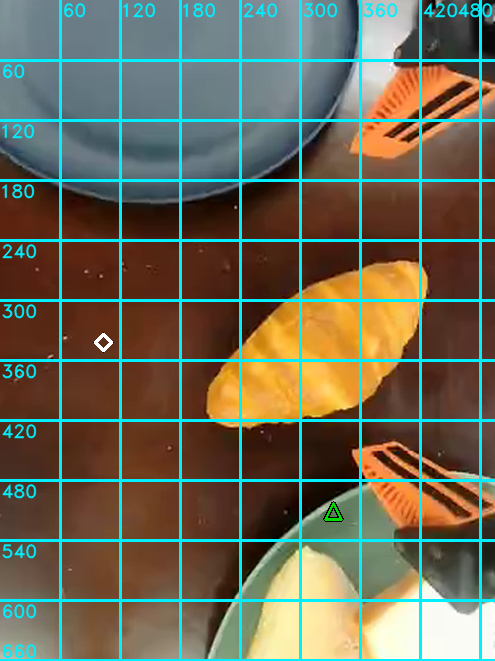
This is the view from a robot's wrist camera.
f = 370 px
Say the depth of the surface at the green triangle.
From the viewpoint of this photo, the surface at the green triangle is 8.0 inches away.
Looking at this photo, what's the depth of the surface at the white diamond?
The z-distance from the camera to the surface at the white diamond is 8.8 inches.
